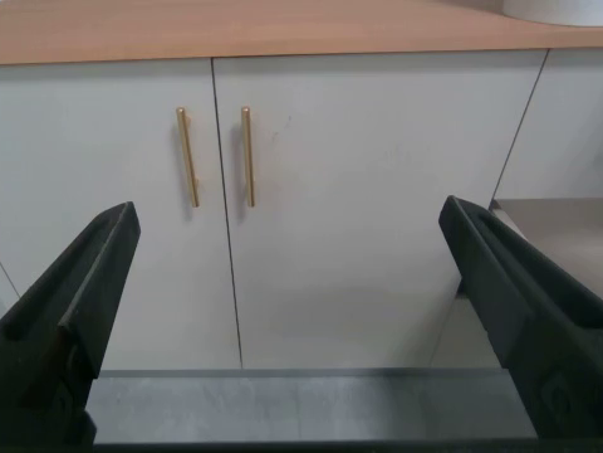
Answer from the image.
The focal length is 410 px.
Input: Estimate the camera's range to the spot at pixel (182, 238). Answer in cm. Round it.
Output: The distance between the lens and the spot at pixel (182, 238) is 63cm.
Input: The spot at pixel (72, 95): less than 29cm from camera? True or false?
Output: False
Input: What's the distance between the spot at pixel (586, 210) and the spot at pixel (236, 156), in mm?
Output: Between the spot at pixel (586, 210) and the spot at pixel (236, 156), the distance is 601mm.
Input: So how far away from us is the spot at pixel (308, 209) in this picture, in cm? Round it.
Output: The distance between the lens and the spot at pixel (308, 209) is 62cm.
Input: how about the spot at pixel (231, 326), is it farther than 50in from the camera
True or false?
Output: False
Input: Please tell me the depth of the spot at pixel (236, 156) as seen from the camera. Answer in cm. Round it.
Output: Relative to the camera, the spot at pixel (236, 156) sits at a depth of 56cm.
